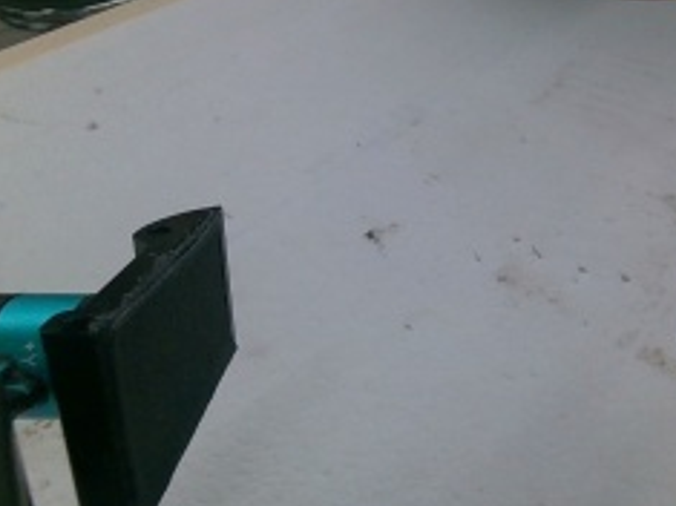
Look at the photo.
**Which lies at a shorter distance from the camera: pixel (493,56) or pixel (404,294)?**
Pixel (404,294)

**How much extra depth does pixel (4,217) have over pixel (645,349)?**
3.1 inches

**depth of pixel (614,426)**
6.5 inches

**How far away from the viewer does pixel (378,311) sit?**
8.1 inches

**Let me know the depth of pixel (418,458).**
6.6 inches

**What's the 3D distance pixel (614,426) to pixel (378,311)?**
3.1 inches

